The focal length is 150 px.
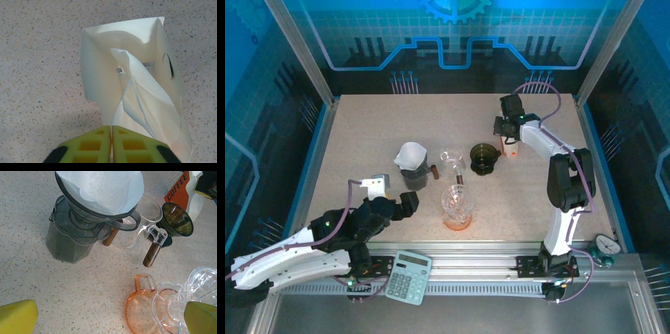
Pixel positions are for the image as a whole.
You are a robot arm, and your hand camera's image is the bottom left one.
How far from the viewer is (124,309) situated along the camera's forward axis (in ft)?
1.016

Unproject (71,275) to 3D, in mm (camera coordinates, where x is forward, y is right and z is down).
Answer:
(294, -73, 46)

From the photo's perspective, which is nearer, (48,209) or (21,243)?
(21,243)

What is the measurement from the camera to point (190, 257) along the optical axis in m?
0.476

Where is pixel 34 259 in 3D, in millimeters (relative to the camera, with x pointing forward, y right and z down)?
(277, -138, 13)

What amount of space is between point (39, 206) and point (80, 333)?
0.895ft

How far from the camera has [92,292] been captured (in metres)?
0.297

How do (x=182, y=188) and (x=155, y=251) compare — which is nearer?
(x=155, y=251)

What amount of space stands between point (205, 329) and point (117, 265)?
10.90 inches

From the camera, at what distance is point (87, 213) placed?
0.161 metres

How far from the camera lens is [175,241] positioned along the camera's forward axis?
0.478 meters

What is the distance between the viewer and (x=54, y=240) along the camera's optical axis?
24.8cm

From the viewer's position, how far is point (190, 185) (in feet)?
1.477

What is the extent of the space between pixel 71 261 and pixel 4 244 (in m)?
0.121

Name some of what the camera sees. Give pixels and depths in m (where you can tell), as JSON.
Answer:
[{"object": "clear dripper", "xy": [206, 289]}, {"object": "orange cup", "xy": [141, 314], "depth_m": 0.321}, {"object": "grey dripper", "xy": [93, 212], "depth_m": 0.156}, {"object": "dark server", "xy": [70, 239], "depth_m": 0.222}]

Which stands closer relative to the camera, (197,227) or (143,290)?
(143,290)

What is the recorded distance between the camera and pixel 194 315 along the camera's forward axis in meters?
0.083

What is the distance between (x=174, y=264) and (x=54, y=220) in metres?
0.355
